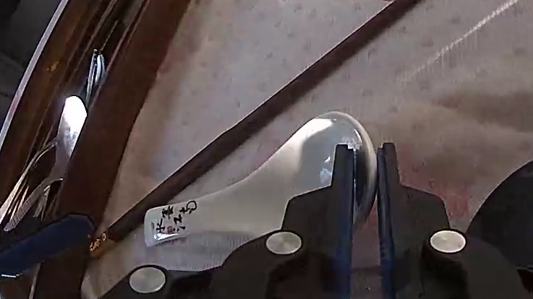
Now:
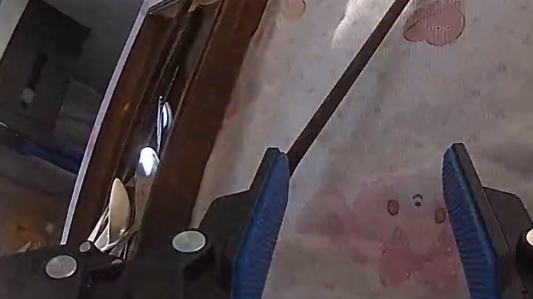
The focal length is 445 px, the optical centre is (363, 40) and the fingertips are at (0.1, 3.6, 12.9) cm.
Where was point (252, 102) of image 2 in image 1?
[189, 57]
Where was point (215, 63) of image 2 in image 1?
[152, 20]
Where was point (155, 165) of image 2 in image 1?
[82, 122]
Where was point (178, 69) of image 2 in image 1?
[116, 24]
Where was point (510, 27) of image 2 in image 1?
out of view
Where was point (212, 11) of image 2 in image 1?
out of view
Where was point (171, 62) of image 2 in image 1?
[108, 18]
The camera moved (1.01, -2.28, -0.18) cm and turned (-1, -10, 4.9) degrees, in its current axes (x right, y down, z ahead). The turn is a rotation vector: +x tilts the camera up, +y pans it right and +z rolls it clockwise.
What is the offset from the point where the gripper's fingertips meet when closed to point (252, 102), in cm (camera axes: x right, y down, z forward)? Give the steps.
In image 1: (189, 57)
Lens distortion: small
Corrected for the turn = (189, 57) rotated by (1, 10, -4.9) degrees = (275, 59)
Parallax in y = 59 - 102 = -43 px
Pixels from centre = 59 - 40 = 19 px
Depth = (focal length * move down - pixels from centre * move ahead) / parallax = (445 * (-2.28) - 19 * (-0.18)) / (-43) = (-1014.6 - (-3.42)) / (-43) = -1011.18 / (-43) = 23.5 cm
Right of the camera ≈ -6.1 cm
Down from the camera ≈ 3.4 cm
Offset = (right, down, depth) - fingertips = (-6.1, 3.4, 23.5) - (0.1, 3.6, 12.9) = (-6.2, -0.2, 10.6) cm
Between the fingers? no
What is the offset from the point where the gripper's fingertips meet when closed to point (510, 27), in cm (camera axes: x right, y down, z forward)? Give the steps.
In image 1: out of view, so can't triangulate
Depth ≈ 15.3 cm
Right of the camera ≈ 5.2 cm
Down from the camera ≈ -0.5 cm
Offset = (right, down, depth) - fingertips = (5.2, -0.5, 15.3) - (0.1, 3.6, 12.9) = (5.1, -4.1, 2.4) cm
Between the fingers? no
